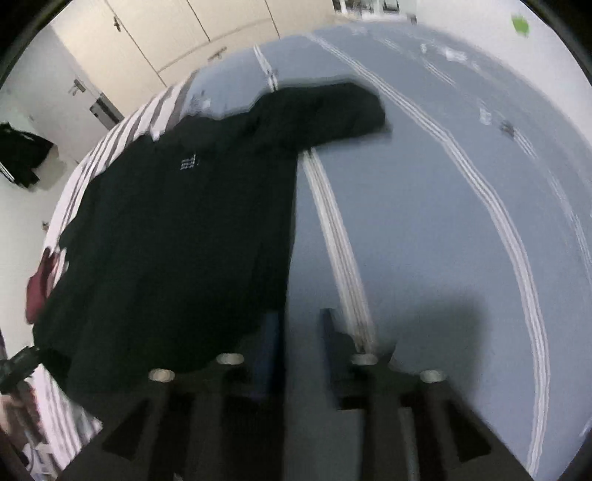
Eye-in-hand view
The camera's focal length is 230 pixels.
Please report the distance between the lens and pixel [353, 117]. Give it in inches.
8.7 in
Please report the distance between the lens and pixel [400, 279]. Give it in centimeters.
16.6 cm
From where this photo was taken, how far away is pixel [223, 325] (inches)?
6.6 in
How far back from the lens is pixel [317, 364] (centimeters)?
15.8 cm
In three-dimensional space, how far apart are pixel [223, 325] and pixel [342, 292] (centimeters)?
9.7 cm
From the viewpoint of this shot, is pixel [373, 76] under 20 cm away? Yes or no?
No
